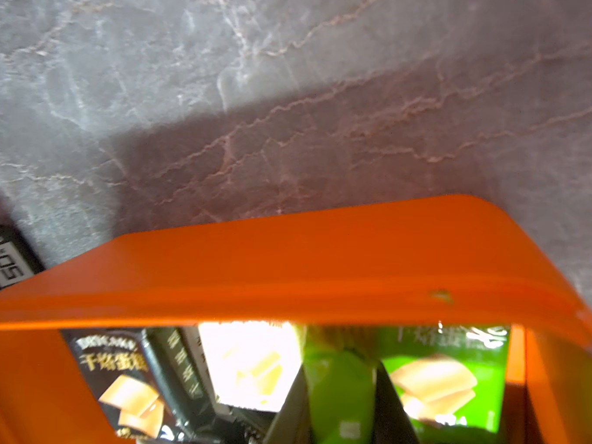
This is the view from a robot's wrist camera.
The point at (460, 254) lies at roughly 59 millimeters from the camera.
The storage box at (286, 272) lies at a distance from the green cookie packet at (343, 436) of about 39 millimeters.
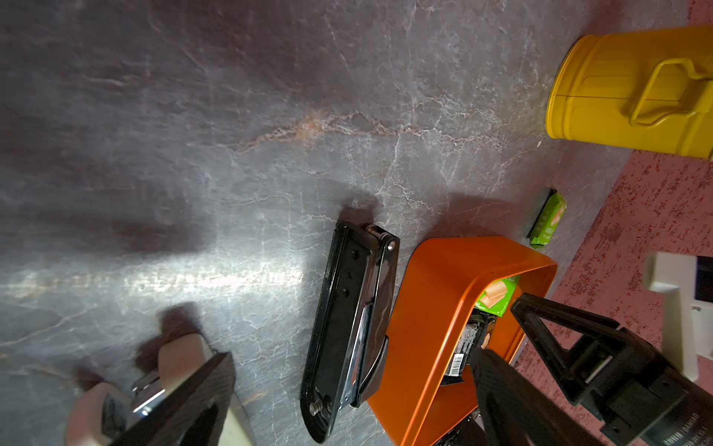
The loose green packet at (547, 219) lies at roughly 346 millimeters from the camera.
The long black metal stapler at (346, 328) lies at a distance from the loose green packet at (547, 219) of about 336 millimeters.
